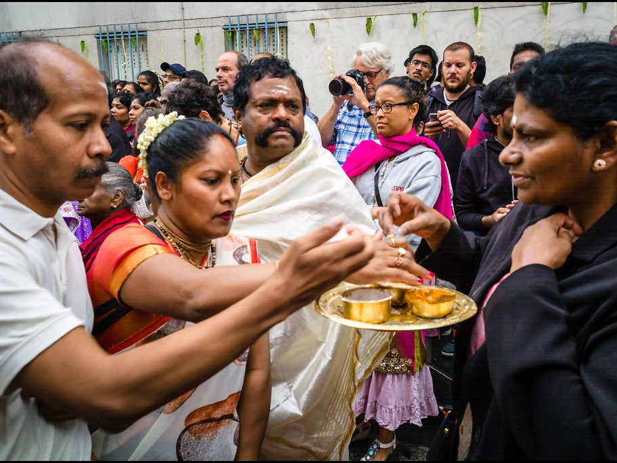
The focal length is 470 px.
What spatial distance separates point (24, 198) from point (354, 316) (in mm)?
1035

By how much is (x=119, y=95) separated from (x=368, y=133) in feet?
12.4

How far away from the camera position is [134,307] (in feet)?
5.02

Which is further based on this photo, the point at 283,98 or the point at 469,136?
the point at 469,136

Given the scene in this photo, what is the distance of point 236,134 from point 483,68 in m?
3.17

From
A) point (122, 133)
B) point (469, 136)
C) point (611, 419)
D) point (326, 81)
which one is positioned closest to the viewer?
point (611, 419)

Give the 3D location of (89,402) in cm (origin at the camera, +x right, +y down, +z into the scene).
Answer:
(-49, 39, 105)

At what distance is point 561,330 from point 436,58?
5.30 m

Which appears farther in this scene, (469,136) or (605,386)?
(469,136)

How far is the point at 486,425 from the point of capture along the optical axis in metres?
1.39

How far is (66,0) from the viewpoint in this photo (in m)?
10.8

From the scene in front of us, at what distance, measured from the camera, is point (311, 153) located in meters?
2.75

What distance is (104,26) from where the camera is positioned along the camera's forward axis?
1113cm

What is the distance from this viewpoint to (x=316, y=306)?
5.08 feet

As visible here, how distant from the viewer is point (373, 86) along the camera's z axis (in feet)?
15.7

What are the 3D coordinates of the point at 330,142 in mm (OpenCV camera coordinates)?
(221, -881, 4609)

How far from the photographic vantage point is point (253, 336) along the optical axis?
115 centimetres

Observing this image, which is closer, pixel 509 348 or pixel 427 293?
pixel 509 348

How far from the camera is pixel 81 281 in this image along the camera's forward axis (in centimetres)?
144

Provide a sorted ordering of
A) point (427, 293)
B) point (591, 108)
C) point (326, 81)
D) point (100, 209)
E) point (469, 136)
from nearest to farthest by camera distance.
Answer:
1. point (591, 108)
2. point (427, 293)
3. point (100, 209)
4. point (469, 136)
5. point (326, 81)

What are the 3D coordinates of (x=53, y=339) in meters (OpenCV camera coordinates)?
(-0.57, 0.24, 1.04)

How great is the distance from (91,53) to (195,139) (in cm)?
1144

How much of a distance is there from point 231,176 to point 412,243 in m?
1.67
